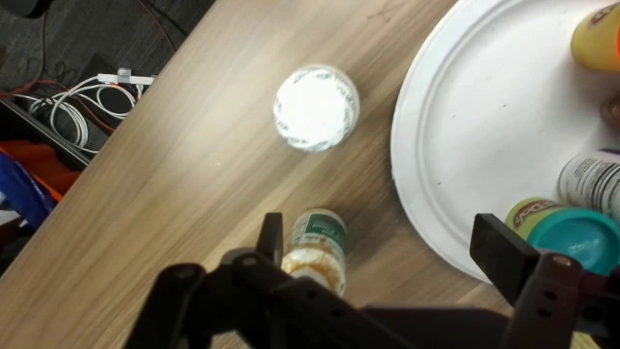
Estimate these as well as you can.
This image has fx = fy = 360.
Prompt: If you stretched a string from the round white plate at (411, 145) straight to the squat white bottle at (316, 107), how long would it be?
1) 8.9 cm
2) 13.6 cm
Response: 1

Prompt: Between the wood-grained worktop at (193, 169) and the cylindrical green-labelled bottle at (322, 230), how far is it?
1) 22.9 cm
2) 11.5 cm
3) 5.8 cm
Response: 2

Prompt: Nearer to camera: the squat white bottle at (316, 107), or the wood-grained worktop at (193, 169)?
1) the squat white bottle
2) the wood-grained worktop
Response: 1

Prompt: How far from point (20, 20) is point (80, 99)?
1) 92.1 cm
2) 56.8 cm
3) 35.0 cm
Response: 3

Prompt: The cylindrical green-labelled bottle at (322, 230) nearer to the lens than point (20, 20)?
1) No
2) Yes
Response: 2

